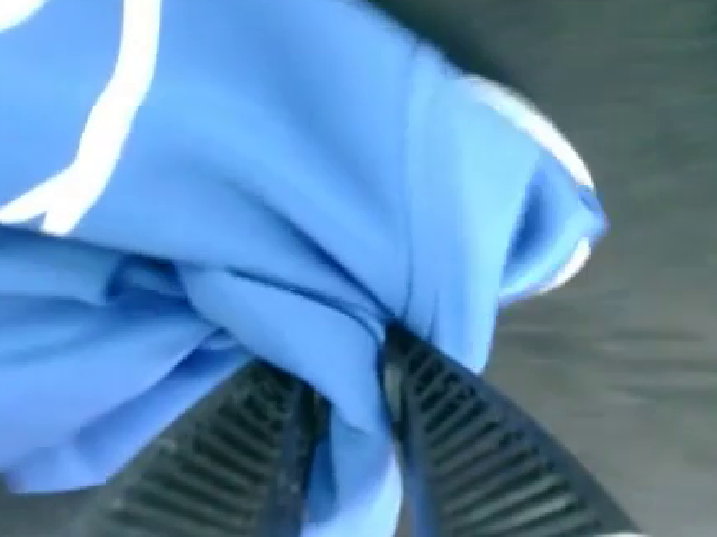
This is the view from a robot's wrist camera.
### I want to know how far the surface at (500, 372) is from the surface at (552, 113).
5.9 centimetres

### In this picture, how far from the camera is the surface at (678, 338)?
16.3 centimetres

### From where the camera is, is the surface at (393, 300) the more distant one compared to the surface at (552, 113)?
No

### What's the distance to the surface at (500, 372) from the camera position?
16.8 centimetres

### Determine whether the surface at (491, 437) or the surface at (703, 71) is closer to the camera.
The surface at (491, 437)

